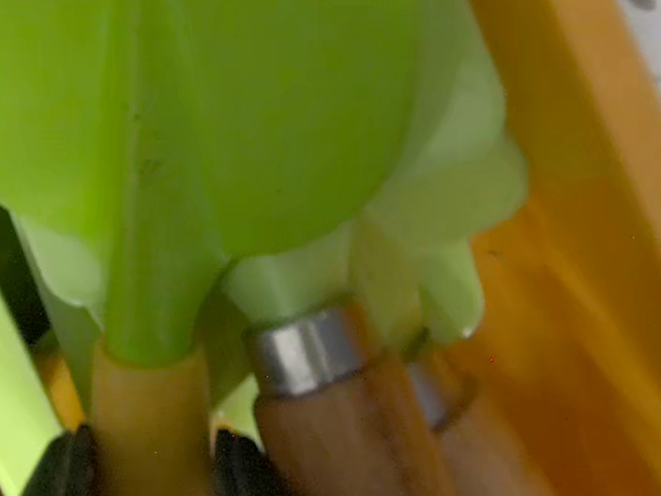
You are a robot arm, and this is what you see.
distance from camera to point x=659, y=55 = 0.136 m
direct distance point x=285, y=463–point x=380, y=441 = 0.012 m
range to point x=345, y=376 = 0.085 m
point x=380, y=441 depth (from camera) = 0.086 m
deeper of point x=285, y=463 and point x=31, y=441 = point x=31, y=441
point x=597, y=103 camera distance = 0.070 m
